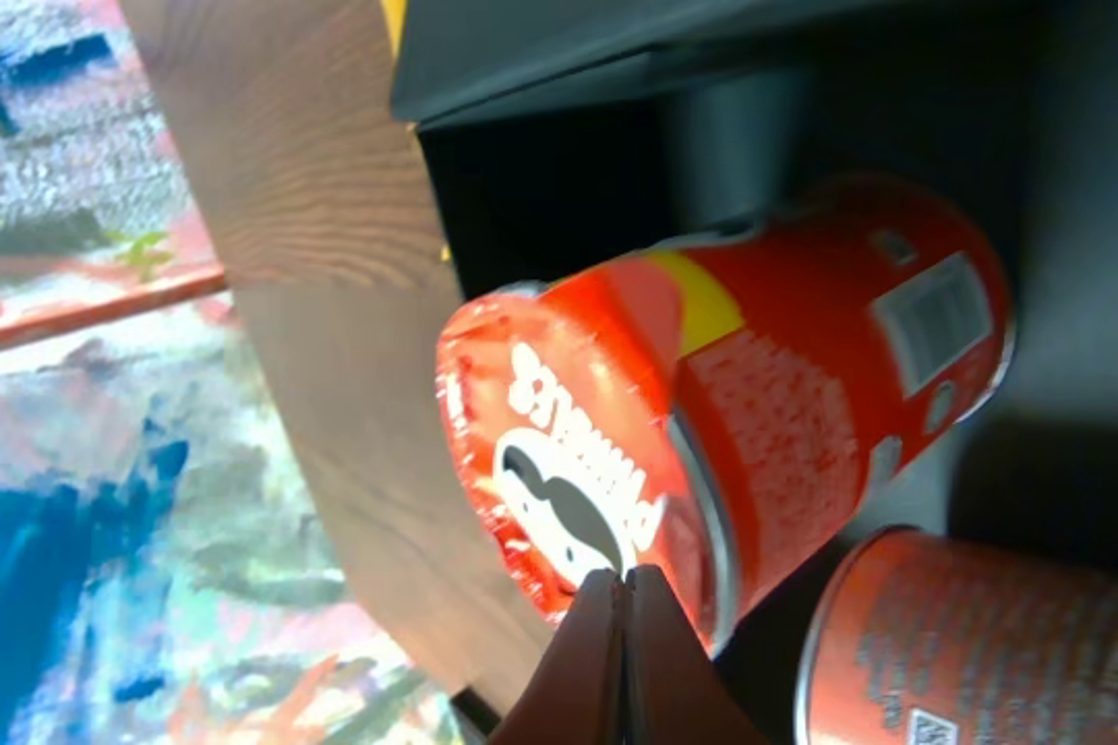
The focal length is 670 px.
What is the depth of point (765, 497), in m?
0.095
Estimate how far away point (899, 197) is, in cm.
14.1
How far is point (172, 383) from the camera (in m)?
0.952
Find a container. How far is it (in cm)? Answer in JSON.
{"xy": [696, 392], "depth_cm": 9.1}
